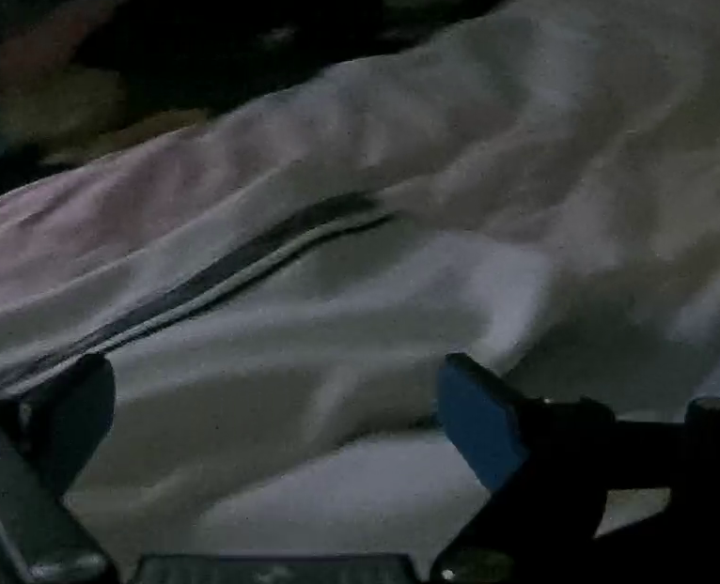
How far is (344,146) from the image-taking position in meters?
0.506

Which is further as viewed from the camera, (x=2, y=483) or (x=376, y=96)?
(x=376, y=96)

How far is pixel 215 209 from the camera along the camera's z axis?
1.564ft

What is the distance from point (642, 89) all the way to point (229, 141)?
325mm

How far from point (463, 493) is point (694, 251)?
0.195 metres

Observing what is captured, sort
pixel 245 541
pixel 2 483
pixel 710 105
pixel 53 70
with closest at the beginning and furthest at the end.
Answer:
pixel 2 483
pixel 245 541
pixel 710 105
pixel 53 70

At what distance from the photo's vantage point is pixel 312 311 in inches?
14.84

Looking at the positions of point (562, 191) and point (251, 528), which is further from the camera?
point (562, 191)

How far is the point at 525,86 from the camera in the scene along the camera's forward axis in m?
0.522

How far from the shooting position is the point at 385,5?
3.917 feet

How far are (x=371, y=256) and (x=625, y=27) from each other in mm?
325

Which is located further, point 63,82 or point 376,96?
point 63,82

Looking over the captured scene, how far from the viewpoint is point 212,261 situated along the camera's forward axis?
435 mm

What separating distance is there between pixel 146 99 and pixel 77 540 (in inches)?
45.91

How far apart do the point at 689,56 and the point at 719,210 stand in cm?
19.1

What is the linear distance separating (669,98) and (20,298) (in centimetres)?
48.6

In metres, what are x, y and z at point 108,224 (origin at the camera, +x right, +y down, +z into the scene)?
(-0.182, -0.047, 0.484)

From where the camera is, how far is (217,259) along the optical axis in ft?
1.417

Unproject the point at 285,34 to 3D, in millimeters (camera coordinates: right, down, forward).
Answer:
(-123, -438, 1132)

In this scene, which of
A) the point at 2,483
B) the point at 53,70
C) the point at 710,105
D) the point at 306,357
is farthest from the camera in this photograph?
the point at 53,70

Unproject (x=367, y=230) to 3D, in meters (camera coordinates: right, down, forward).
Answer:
(0.005, -0.038, 0.434)

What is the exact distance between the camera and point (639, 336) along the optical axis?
0.322 m

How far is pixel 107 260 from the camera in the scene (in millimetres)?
460
